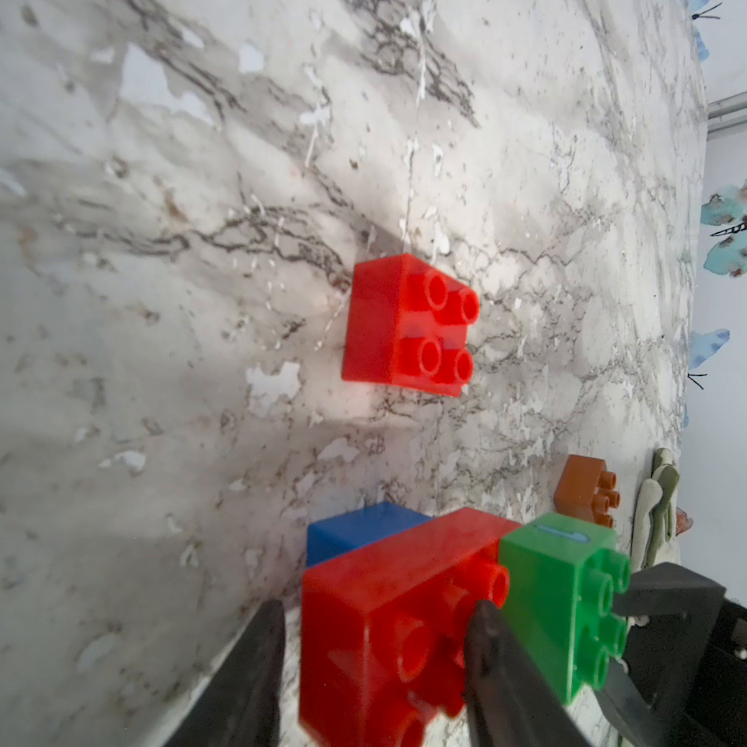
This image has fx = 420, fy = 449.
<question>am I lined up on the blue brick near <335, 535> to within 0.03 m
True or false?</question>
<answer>True</answer>
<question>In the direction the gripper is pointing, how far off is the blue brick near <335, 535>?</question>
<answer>It's 0.011 m.</answer>
